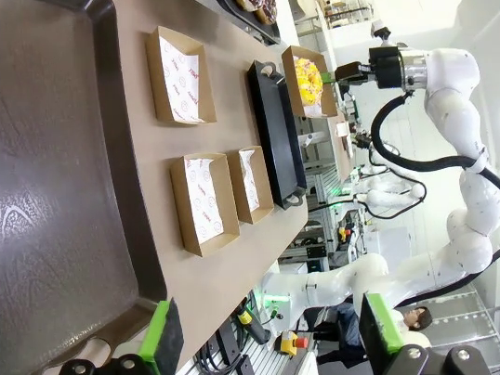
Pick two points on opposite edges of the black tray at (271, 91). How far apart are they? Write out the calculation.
Actual size ≈ 40.8 cm
Edges: (263, 63), (293, 205)
Size in pixels = √((293 − 263)² + (205 − 63)²) = 145 px
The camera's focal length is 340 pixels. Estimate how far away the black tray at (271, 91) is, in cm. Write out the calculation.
Distance = focal length × actual size ÷ size in pixels = 340 × 40.8 ÷ 145 = 95.7 cm
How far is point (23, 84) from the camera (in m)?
0.241
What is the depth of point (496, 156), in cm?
327.9
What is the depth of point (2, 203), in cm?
21.5
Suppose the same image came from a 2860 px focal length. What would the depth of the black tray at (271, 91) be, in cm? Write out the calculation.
Distance = focal length × actual size ÷ size in pixels = 2860 × 40.8 ÷ 145 = 804.7 cm
